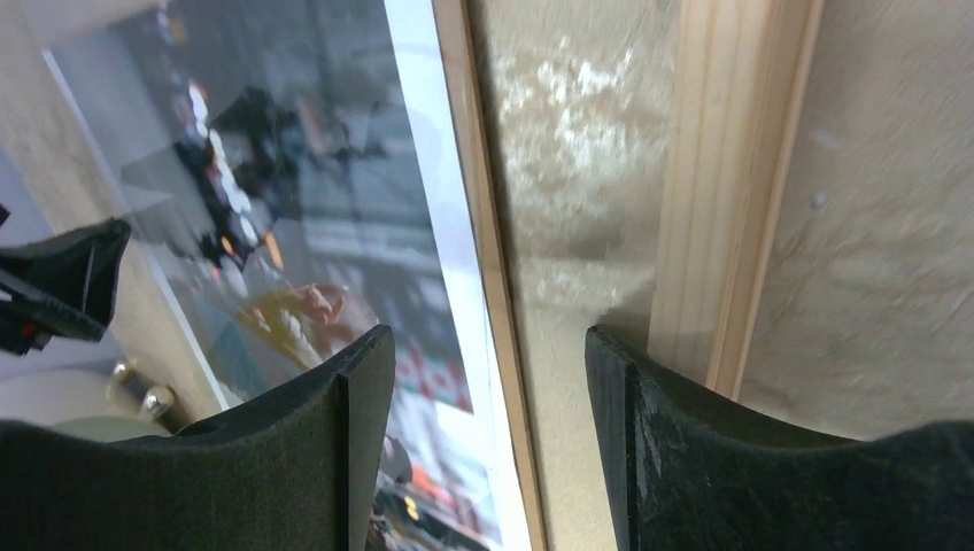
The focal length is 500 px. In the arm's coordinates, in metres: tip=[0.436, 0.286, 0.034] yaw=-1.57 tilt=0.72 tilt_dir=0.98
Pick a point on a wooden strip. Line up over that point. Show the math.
Wooden strip: at (495, 272)
Where the gripper would land: (525, 307)
Gap right in the image ~ -0.010 m
Gap up in the image ~ 0.011 m
Image right, in the arm's axes = (cos(yaw), sin(yaw)) = (cos(-1.57), sin(-1.57)) = (0.001, -1.000)
Image up, in the arm's axes = (-sin(yaw), cos(yaw)) = (1.000, 0.001)
Move = gap right * image right + gap up * image up = -0.010 * (0.001, -1.000) + 0.011 * (1.000, 0.001) = (0.011, 0.010) m
New position = tip + move = (0.436, 0.286) + (0.011, 0.010) = (0.447, 0.296) m
Length of the move = sqrt(0.011**2 + 0.010**2) = 0.015 m
Already lined up (within 0.02 m)? 0.015 < 0.02, so yes
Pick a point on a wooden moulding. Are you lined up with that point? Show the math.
Wooden moulding: at (746, 37)
Where the gripper would land: (525, 307)
Gap right in the image ~ 0.051 m
Gap up in the image ~ 0.081 m
Image right, in the arm's axes = (cos(yaw), sin(yaw)) = (cos(-1.57), sin(-1.57)) = (0.001, -1.000)
Image up, in the arm's axes = (-sin(yaw), cos(yaw)) = (1.000, 0.001)
Move = gap right * image right + gap up * image up = 0.051 * (0.001, -1.000) + 0.081 * (1.000, 0.001) = (0.081, -0.051) m
New position = tip + move = (0.436, 0.286) + (0.081, -0.051) = (0.517, 0.235) m
Length of the move = sqrt(0.081**2 + (-0.051)**2) = 0.096 m
Lined up (within 0.02 m)? 0.096 >= 0.02, so no
